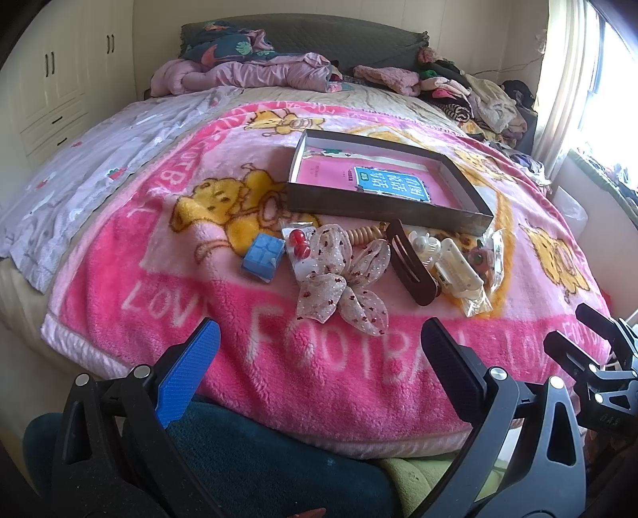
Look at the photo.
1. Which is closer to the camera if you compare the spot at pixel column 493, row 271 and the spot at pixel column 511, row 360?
the spot at pixel column 511, row 360
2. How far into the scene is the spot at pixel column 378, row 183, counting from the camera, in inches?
14.7 inches
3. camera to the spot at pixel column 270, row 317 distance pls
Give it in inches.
8.1 inches
